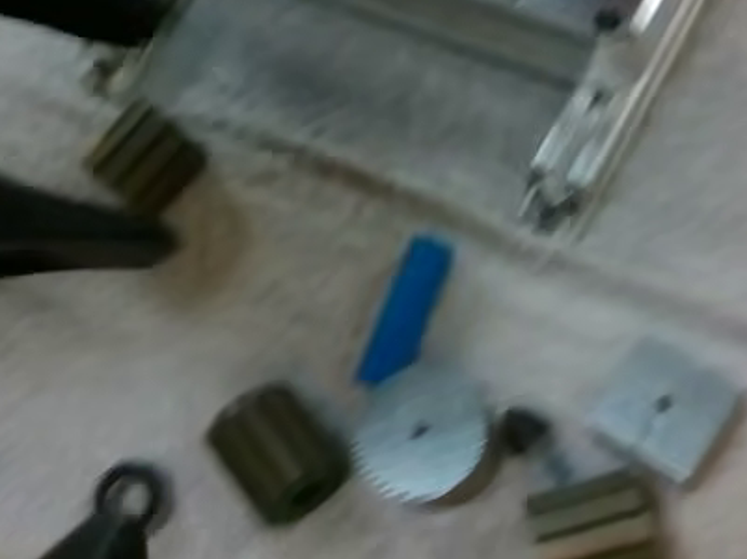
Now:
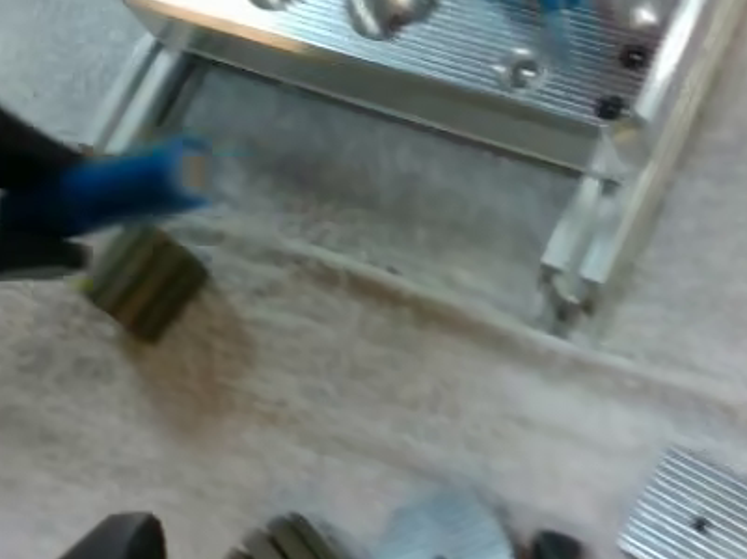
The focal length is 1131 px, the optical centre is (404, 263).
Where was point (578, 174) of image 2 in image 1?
[571, 83]
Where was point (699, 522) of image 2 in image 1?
[662, 405]
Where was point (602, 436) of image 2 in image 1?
[577, 328]
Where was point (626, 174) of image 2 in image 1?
[618, 85]
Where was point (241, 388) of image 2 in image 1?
[235, 268]
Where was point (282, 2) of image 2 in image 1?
out of view
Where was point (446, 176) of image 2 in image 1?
[444, 79]
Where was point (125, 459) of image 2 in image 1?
[120, 328]
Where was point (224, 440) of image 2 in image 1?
[217, 315]
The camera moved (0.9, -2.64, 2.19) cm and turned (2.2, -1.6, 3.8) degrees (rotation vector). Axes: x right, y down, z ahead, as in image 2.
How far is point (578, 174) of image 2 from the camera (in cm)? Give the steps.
Match in image 1: (571, 83)
Lens distortion: small
Corrected for the turn = (571, 83) rotated by (-2.2, 1.6, -3.8) degrees = (592, 115)
Disparity in y = 115 − 174 = -59 px
Pixels from centre = 115 − 263 = -148 px
Depth = (focal length × move down − pixels from centre × move ahead) ÷ disparity = (1131 × (-2.64) − (-148) × 2.19) ÷ (-59) = (-2985.84 − (-324.12)) ÷ (-59) = -2661.72 ÷ (-59) = 45.1 cm
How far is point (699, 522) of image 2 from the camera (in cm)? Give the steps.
Match in image 1: (662, 405)
Lens distortion: small
Corrected for the turn = (662, 405) rotated by (-2.2, 1.6, -3.8) degrees = (707, 432)
Disparity in y = 432 − 522 = -90 px
Pixels from centre = 432 − 263 = 169 px
Depth = (focal length × move down − pixels from centre × move ahead) ÷ disparity = (1131 × (-2.64) − 169 × 2.19) ÷ (-90) = (-2985.84 − 370.11) ÷ (-90) = -3355.95 ÷ (-90) = 37.3 cm
